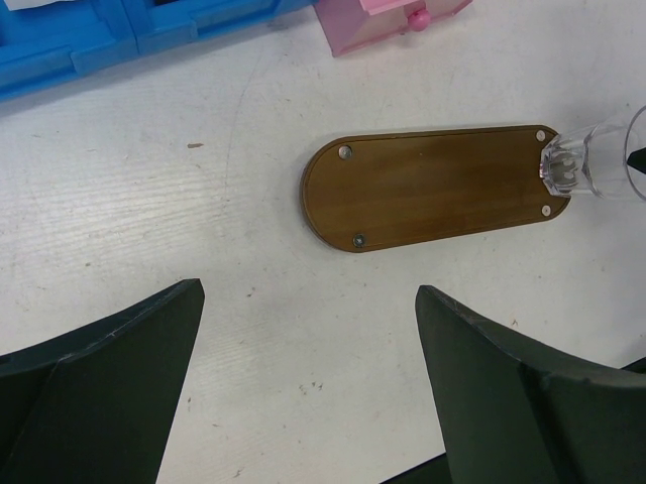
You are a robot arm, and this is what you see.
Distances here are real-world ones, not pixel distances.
How far do you reckon pixel 30,201 is from pixel 130,366? Tell me briefly.
Straight-line distance, pixel 30,201 to pixel 130,366: 0.259 meters.
Tell me how far it is between pixel 550,360 and pixel 387,310. Use a full sentence.
The straight-line distance between pixel 550,360 and pixel 387,310 is 0.309 meters.
For this image, determine the depth of pixel 130,366. Use a full sentence.
In camera coordinates, pixel 130,366 has a depth of 0.097 meters.
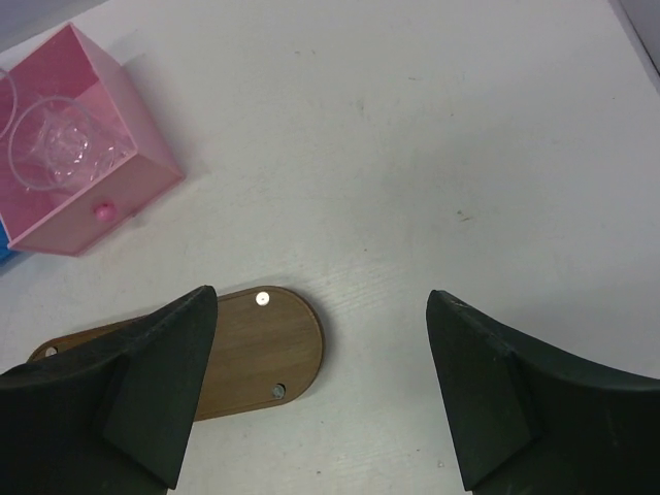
How far do you reckon pixel 122,358 is from pixel 39,284? Tell me briefly.
Straight-line distance, pixel 122,358 to pixel 39,284: 0.442 meters.
Tell me how far it is between pixel 264,385 and pixel 68,68. Use a full sentence.
The straight-line distance between pixel 264,385 and pixel 68,68 is 0.376 meters.
For this image, determine the depth of pixel 429,246. Use a full sentence.
In camera coordinates, pixel 429,246 has a depth of 0.352 meters.
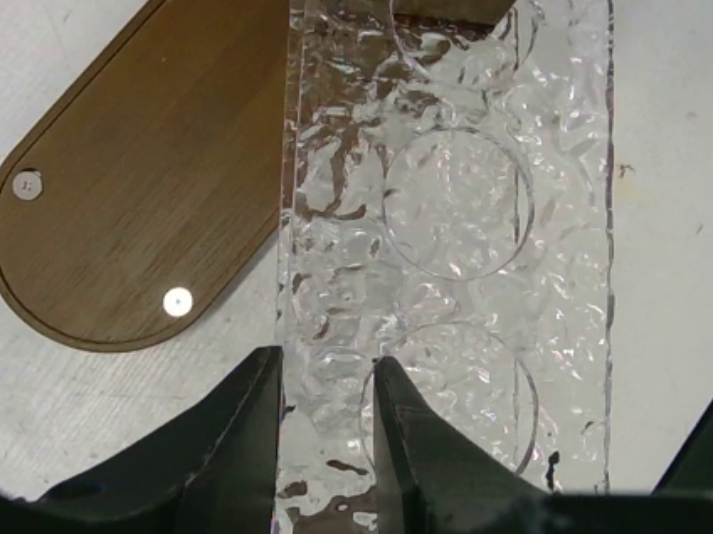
How far do you reckon pixel 401,56 is from pixel 463,450? Tell me briefly.
Straight-line distance, pixel 401,56 to pixel 463,450: 0.098 meters.
Tell me how far it is between pixel 559,205 and pixel 345,109. Use a full sentence.
The straight-line distance between pixel 559,205 and pixel 345,109 is 0.054 meters.
For this image, determine the depth of pixel 463,450. Use a full sentence.
In camera coordinates, pixel 463,450 has a depth of 0.089 meters.
